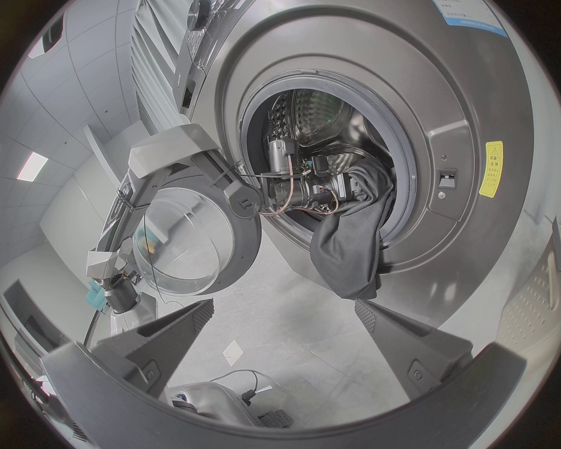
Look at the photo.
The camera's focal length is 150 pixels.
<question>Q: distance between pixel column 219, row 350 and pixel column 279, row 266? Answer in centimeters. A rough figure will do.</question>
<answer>~51 cm</answer>
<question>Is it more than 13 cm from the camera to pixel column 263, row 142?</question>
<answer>yes</answer>
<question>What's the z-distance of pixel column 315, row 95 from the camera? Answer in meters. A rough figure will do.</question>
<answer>~0.36 m</answer>
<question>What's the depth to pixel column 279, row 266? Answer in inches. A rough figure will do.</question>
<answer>~32 in</answer>
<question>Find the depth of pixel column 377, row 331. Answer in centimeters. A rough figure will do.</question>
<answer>~7 cm</answer>
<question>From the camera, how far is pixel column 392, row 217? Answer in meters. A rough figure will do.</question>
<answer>~0.18 m</answer>
